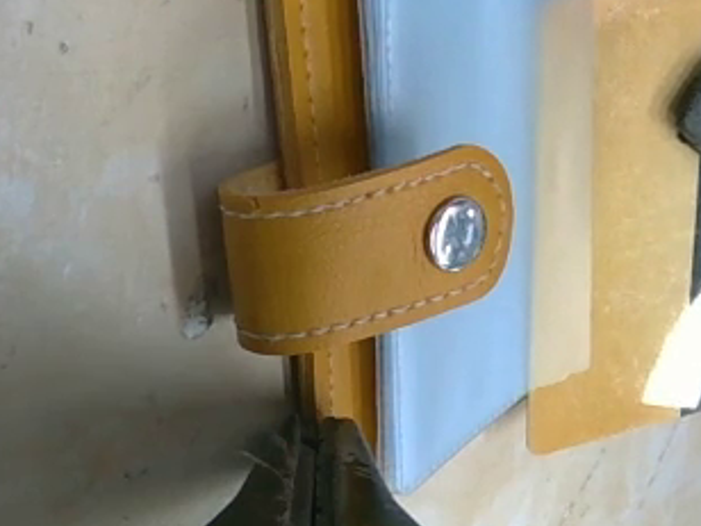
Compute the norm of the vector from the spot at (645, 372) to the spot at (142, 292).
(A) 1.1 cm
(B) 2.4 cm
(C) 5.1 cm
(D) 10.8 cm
(D)

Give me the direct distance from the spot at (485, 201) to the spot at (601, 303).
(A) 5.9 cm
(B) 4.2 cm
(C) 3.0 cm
(A)

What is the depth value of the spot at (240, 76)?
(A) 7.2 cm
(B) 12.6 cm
(B)

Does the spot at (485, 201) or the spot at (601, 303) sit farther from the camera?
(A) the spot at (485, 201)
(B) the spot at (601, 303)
(B)

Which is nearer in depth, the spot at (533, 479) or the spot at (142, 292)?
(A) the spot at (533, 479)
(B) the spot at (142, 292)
(B)

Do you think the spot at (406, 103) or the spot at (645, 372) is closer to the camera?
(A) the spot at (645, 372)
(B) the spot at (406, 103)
(B)

